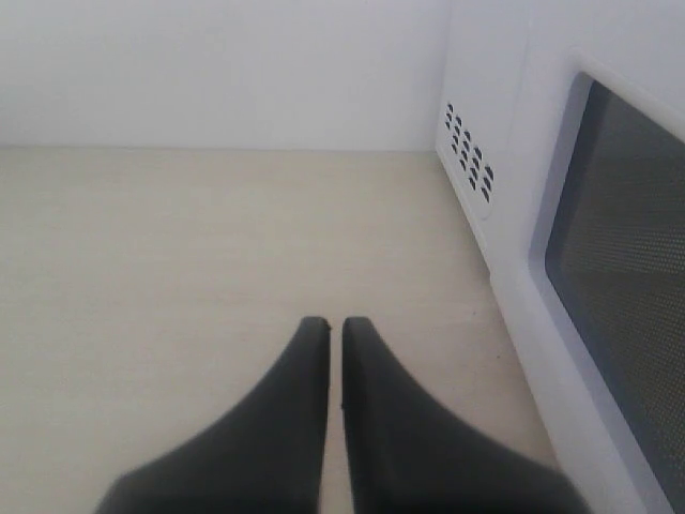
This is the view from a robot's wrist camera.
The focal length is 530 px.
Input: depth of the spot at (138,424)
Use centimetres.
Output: Around 32.7 cm.
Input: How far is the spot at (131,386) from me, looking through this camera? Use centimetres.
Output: Around 35.2 cm.
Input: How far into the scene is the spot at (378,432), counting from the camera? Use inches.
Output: Around 2.8 in.
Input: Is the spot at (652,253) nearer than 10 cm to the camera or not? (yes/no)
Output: No.
